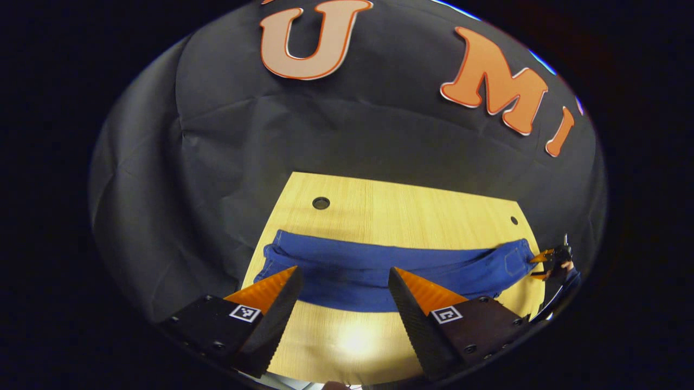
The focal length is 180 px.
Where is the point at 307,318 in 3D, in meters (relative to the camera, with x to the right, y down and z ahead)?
(-0.086, 0.300, 0.292)

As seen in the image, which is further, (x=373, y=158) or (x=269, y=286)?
(x=373, y=158)

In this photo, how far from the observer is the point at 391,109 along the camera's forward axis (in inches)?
15.37

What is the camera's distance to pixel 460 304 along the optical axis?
68mm

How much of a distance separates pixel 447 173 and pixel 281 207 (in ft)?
1.995

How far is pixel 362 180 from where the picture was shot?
26.38 inches

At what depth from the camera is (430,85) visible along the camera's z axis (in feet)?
0.994

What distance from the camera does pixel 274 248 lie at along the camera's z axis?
40.8 centimetres

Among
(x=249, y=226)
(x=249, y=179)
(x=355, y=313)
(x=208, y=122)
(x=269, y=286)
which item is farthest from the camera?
(x=249, y=226)

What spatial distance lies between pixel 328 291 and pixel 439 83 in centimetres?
63.1

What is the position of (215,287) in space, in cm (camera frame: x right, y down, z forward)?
(-71.6, 55.2, 62.8)

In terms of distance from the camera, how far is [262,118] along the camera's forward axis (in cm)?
44.2

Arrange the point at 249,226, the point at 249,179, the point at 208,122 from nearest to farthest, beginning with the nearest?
the point at 208,122 < the point at 249,179 < the point at 249,226

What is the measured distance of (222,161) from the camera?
0.509 m

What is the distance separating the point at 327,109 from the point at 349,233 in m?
0.399

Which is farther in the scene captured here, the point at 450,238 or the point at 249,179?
the point at 249,179

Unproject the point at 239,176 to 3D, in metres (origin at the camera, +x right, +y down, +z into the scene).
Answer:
(-0.419, -0.103, 0.586)

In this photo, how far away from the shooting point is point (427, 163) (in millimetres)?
544

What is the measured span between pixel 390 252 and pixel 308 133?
462 mm

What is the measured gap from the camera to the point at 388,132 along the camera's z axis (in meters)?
0.460

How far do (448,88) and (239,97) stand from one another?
1.882 feet

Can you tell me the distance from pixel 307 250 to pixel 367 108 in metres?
0.449
